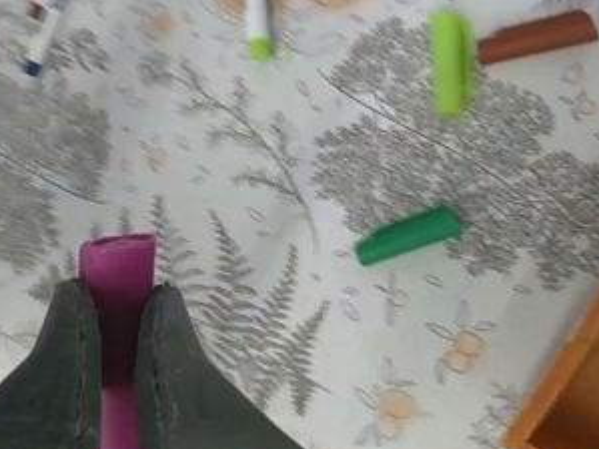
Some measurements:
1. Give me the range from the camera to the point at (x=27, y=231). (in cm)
43.7 cm
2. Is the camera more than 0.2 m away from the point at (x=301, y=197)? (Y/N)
Y
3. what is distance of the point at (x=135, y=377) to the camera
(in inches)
3.9 in
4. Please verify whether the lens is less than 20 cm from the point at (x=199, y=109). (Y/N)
N
